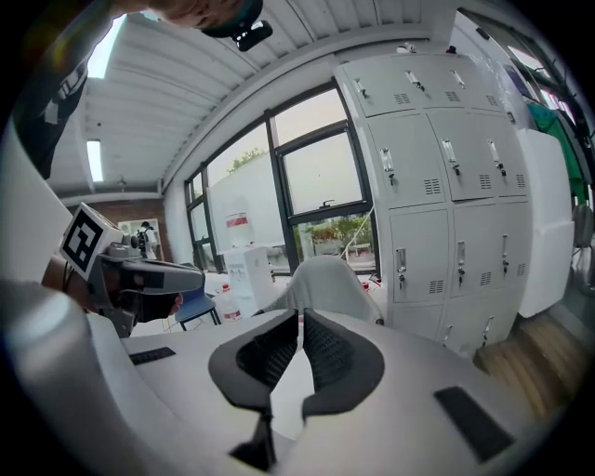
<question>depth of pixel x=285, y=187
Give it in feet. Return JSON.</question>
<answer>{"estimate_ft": 5.4}</answer>
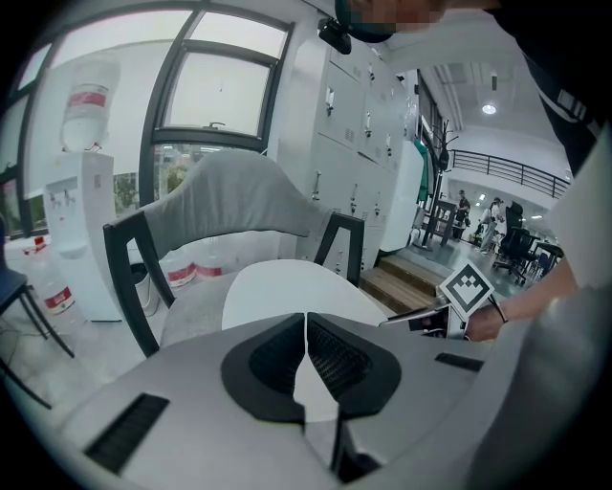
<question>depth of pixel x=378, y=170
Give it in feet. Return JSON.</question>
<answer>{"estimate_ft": 3.1}</answer>
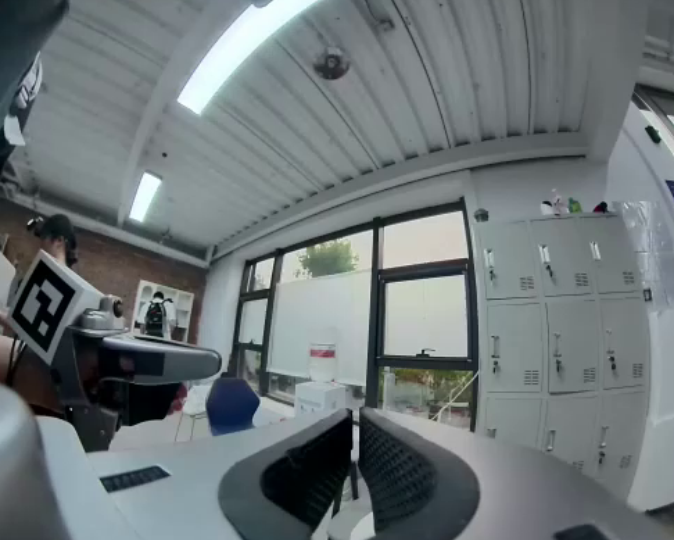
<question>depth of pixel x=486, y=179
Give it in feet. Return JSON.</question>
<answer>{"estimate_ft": 5.4}</answer>
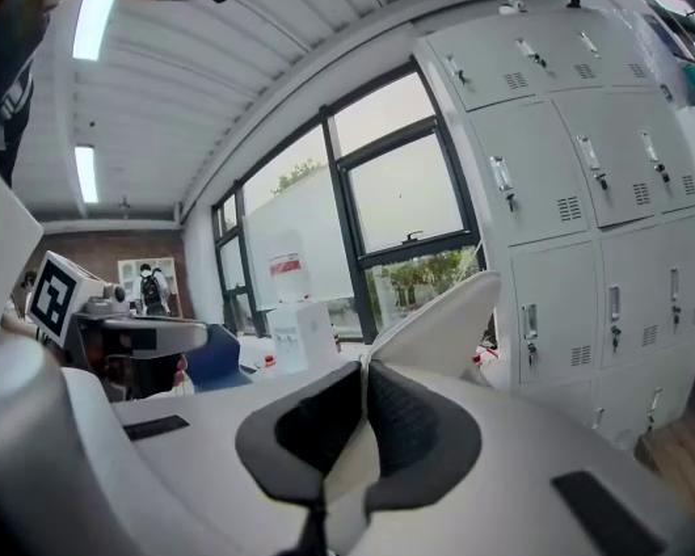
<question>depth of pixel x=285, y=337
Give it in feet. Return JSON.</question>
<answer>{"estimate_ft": 4.1}</answer>
